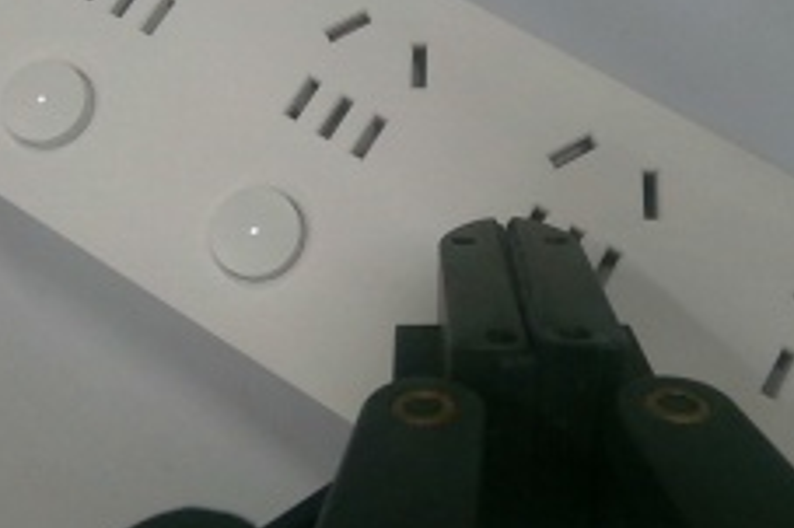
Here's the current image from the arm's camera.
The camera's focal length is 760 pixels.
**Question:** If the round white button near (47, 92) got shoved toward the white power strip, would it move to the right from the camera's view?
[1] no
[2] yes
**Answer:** [2]

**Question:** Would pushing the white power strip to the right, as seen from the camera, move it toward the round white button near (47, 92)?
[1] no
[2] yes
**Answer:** [1]

